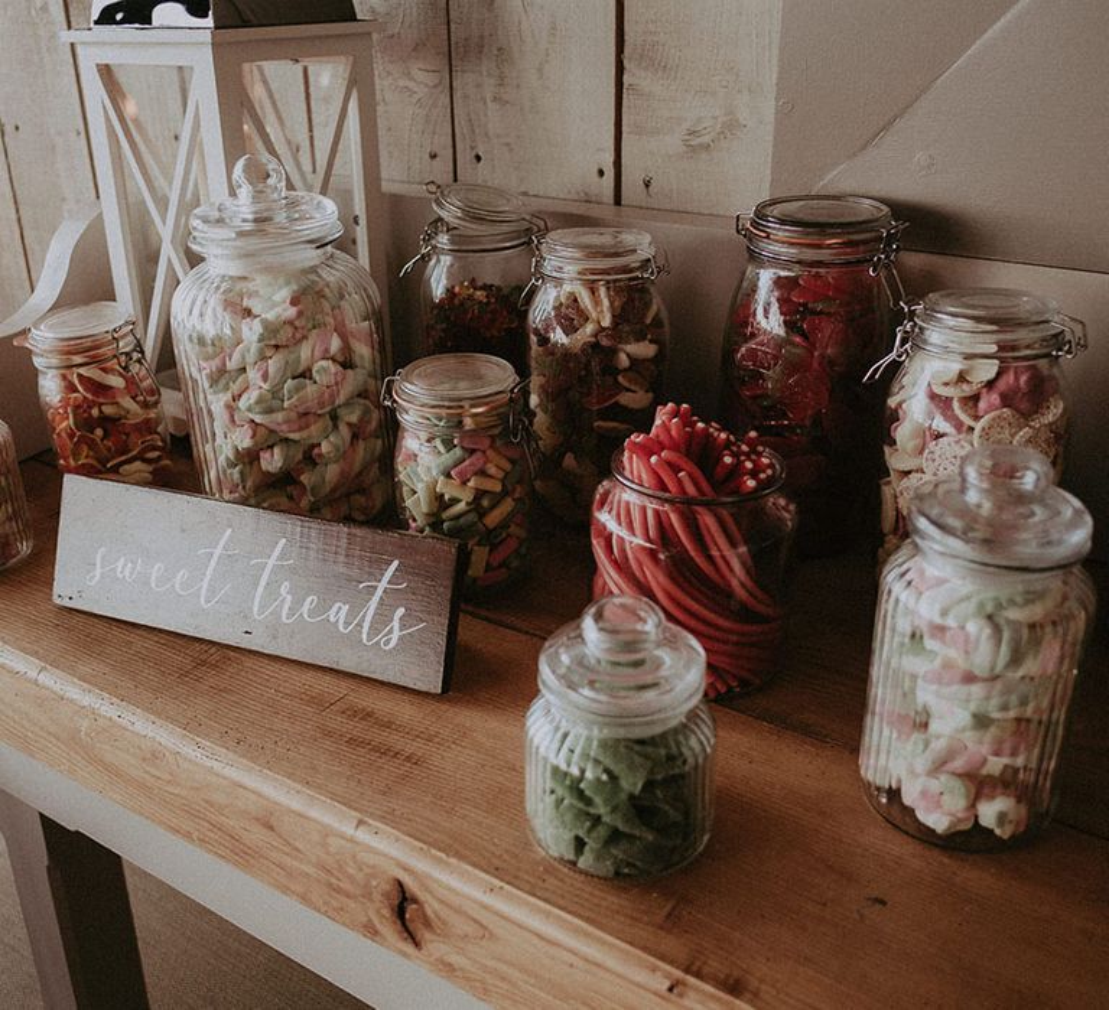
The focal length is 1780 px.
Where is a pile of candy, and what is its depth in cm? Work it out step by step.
Location: (699, 540)
Edge pixels: (656, 416), (751, 687)
Size in the image = sqrt((751 - 656)^2 + (687 - 416)^2) = 287 px
Actual size ≈ 15.4 cm
Distance = focal length * actual size / size in the image = 1780 * 15.4 / 287 = 95.5 cm
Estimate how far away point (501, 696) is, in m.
0.978
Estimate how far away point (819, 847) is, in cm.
86.6
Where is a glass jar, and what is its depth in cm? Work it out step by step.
Location: (978, 654)
Edge pixels: (943, 844), (1012, 446)
Size in the image = sqrt((1012 - 943)^2 + (844 - 446)^2) = 404 px
Actual size ≈ 19.0 cm
Distance = focal length * actual size / size in the image = 1780 * 19.0 / 404 = 83.7 cm
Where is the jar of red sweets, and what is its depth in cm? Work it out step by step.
Location: (813, 352)
Edge pixels: (810, 196), (819, 551)
Size in the image = sqrt((819 - 810)^2 + (551 - 196)^2) = 355 px
Actual size ≈ 21.2 cm
Distance = focal length * actual size / size in the image = 1780 * 21.2 / 355 = 106.3 cm
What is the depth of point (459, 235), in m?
1.166
